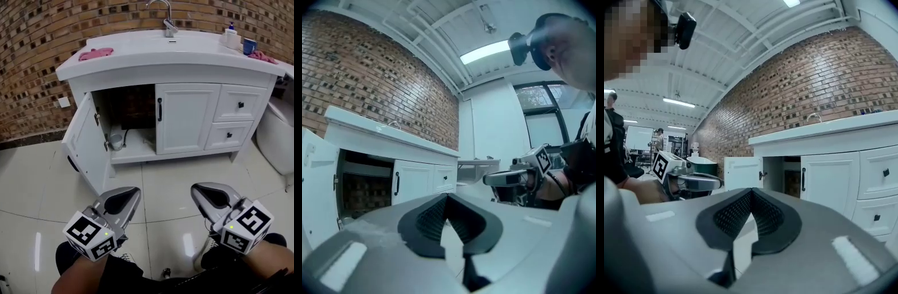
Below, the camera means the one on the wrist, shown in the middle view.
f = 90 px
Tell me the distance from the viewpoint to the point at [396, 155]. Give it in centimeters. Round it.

The point at [396, 155] sits about 42 centimeters away.

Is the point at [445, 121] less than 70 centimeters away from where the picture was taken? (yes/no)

no

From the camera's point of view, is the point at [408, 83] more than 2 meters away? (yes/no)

no

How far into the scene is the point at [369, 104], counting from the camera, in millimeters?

That's 610 millimeters.

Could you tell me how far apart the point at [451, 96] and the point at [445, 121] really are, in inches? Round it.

That's roughly 34 inches.

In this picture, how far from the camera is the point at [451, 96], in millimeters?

The point at [451, 96] sits about 2019 millimeters away.

